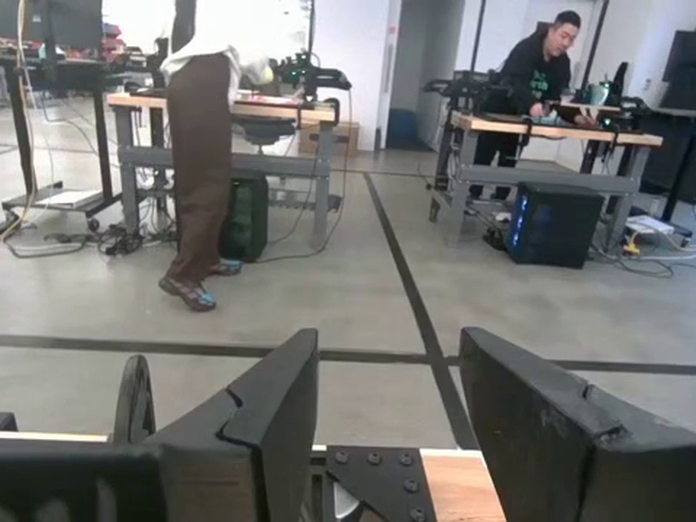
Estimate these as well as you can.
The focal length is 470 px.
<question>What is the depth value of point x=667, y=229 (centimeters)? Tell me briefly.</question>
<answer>From the lens, point x=667, y=229 is about 332 cm away.</answer>
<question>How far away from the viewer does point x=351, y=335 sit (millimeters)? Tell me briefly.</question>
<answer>Seen from the camera, point x=351, y=335 lies at a depth of 2057 mm.</answer>
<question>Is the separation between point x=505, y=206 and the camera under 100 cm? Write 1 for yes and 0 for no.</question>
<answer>0</answer>
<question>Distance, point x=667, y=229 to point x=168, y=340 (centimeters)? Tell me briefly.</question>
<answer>Point x=168, y=340 lies at a distance from point x=667, y=229 of about 336 cm.</answer>
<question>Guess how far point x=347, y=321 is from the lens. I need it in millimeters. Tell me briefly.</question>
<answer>From where the picture was taken, point x=347, y=321 is about 2173 mm away.</answer>
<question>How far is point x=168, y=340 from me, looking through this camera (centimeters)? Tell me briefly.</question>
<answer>From the viewpoint of this photo, point x=168, y=340 is 192 cm away.</answer>
